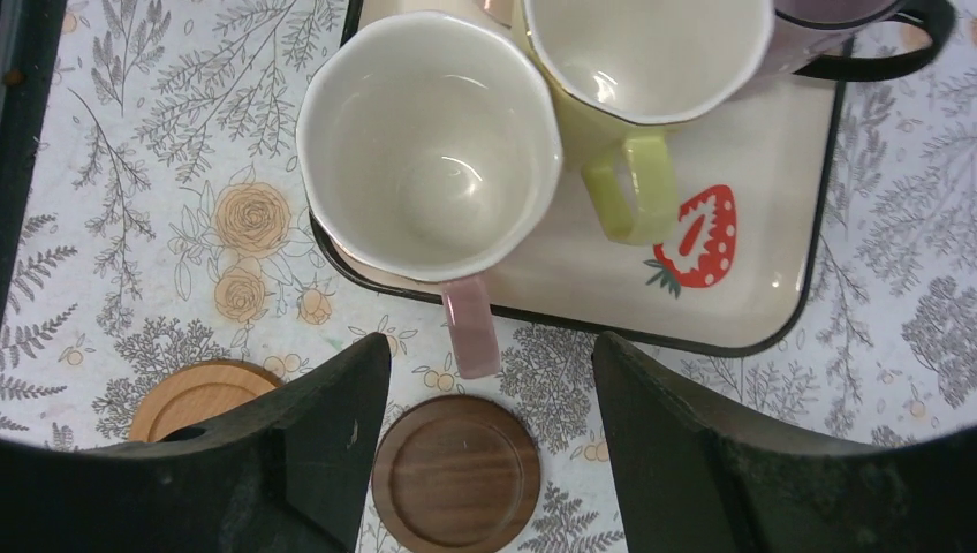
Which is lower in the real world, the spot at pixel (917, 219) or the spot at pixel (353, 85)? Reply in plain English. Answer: Of the spot at pixel (917, 219) and the spot at pixel (353, 85), the spot at pixel (917, 219) is lower.
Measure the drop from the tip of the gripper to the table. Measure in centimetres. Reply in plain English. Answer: To bring its tips level with the table, the hand must descend 12.3 cm.
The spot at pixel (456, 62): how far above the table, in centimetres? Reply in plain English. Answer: The spot at pixel (456, 62) is 10.5 cm above the table.
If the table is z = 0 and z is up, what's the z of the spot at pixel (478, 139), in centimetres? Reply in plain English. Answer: The spot at pixel (478, 139) is 8.4 cm above the table.
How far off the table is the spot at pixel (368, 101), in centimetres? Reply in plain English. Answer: Measured up from the table, the spot at pixel (368, 101) is at 10.5 cm.
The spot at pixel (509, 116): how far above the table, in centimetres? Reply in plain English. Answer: Relative to the table, the height of the spot at pixel (509, 116) is 10.2 cm.
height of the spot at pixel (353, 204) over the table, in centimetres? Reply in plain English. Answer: Relative to the table, the height of the spot at pixel (353, 204) is 10.8 cm.
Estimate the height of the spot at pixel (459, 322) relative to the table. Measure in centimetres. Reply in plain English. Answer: Measured up from the table, the spot at pixel (459, 322) is at 10.4 cm.
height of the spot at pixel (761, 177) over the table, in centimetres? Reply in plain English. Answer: Relative to the table, the height of the spot at pixel (761, 177) is 0.0 cm.
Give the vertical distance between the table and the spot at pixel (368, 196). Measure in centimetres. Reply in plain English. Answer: Relative to the table, the height of the spot at pixel (368, 196) is 10.1 cm.
